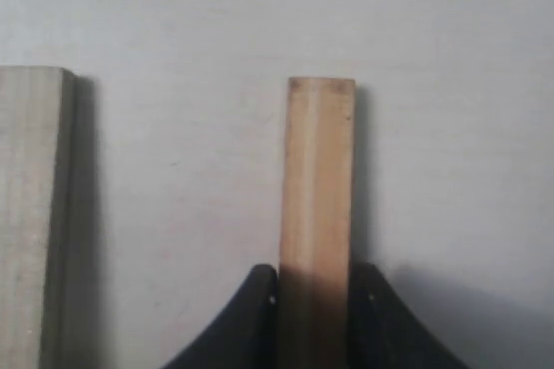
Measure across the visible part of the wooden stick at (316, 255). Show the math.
Physical size ~ 1.5 cm
Endpoints: (281, 255), (349, 255)
Apparent size = 349 - 281 = 68 px
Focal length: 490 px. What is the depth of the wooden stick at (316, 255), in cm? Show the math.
Depth = focal length * physical size / apparent size = 490 * 1.5 / 68 = 10.8 cm
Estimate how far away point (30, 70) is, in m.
0.123
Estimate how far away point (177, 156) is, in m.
0.139
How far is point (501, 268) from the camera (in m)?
0.132
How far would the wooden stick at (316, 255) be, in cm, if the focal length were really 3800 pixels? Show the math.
Depth = focal length * physical size / apparent size = 3800 * 1.5 / 68 = 83.8 cm
